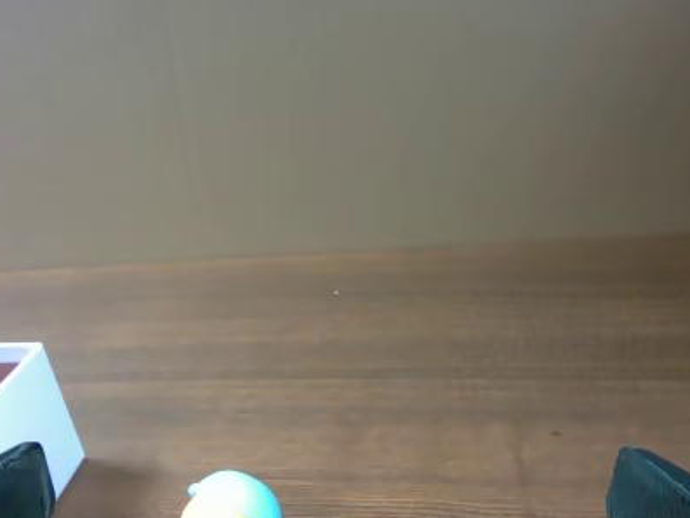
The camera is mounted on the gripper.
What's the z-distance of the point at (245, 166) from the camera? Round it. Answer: about 60 centimetres
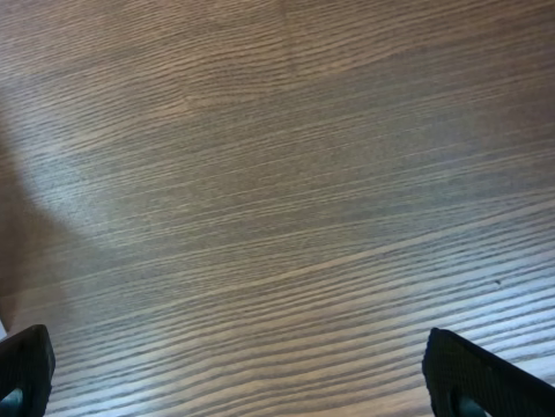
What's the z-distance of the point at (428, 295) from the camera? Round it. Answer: about 27 centimetres
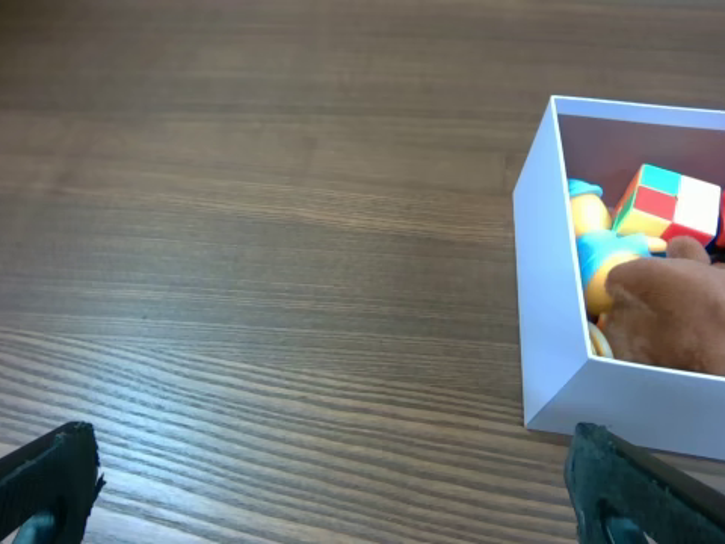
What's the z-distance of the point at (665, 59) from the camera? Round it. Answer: about 52 centimetres
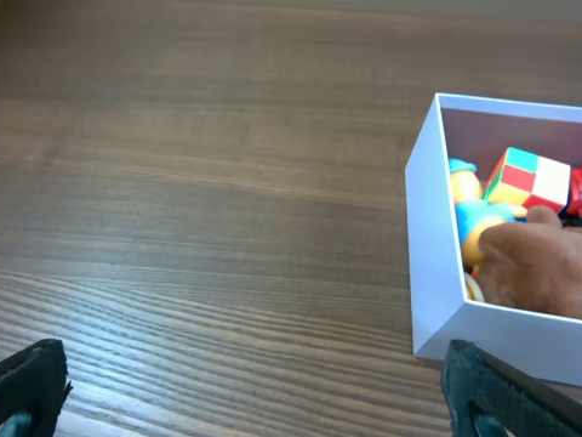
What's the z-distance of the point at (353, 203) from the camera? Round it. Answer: about 38 centimetres
